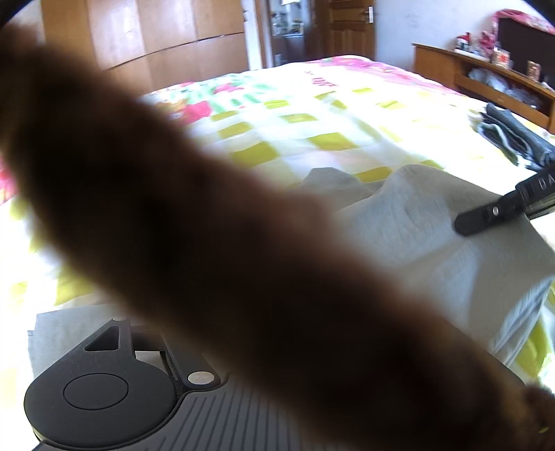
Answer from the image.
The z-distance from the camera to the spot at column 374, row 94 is 495 mm.
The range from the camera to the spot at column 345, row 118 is 393 mm.
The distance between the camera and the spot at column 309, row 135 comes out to 354 mm.
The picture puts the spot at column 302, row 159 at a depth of 298 mm.
